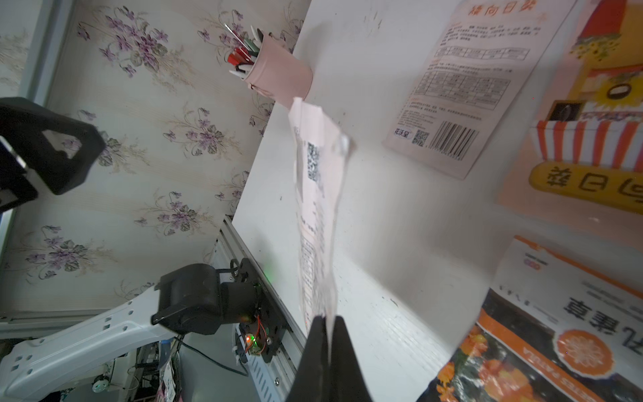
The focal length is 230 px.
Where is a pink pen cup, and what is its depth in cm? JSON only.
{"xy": [280, 76], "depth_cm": 42.9}
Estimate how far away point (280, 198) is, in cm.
44.8
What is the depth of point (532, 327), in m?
0.158
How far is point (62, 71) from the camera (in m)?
0.416
